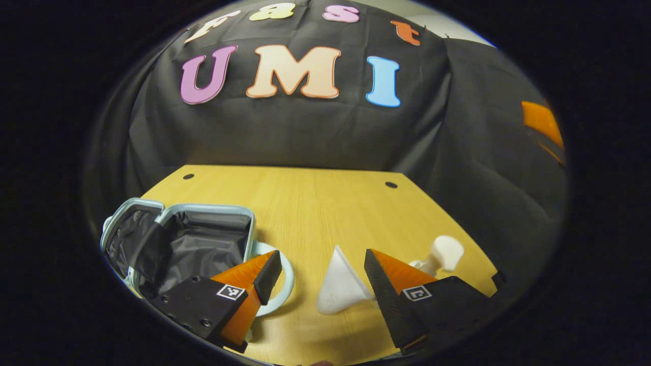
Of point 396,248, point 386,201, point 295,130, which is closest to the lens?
point 396,248

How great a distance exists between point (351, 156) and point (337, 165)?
7.6 centimetres

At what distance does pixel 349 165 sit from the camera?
718 millimetres

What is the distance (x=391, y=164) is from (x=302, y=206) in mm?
523

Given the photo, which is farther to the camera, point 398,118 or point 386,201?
point 398,118

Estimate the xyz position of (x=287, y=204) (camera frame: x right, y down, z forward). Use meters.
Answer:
(-0.102, 0.056, 0.434)

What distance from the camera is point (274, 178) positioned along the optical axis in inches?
22.53

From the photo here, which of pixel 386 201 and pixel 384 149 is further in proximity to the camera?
pixel 384 149

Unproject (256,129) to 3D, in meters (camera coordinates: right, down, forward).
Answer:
(-0.270, -0.253, 0.564)

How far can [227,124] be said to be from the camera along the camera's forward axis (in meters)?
0.523

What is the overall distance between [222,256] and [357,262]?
25.9cm

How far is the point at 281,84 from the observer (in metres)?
0.471

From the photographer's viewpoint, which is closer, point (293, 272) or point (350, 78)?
point (293, 272)

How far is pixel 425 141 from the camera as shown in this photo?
0.685 metres

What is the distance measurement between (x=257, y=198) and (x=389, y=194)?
42.6 cm

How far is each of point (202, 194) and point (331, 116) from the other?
564 millimetres

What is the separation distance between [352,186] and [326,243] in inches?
11.54

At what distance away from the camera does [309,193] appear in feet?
1.622

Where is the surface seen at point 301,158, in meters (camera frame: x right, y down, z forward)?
(-0.096, -0.132, 0.669)

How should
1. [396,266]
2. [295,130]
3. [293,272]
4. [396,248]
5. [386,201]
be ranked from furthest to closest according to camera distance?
[295,130] > [386,201] > [396,248] > [293,272] > [396,266]

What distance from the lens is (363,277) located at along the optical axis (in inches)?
9.47

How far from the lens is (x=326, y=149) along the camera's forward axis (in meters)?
0.659

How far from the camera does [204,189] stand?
446mm
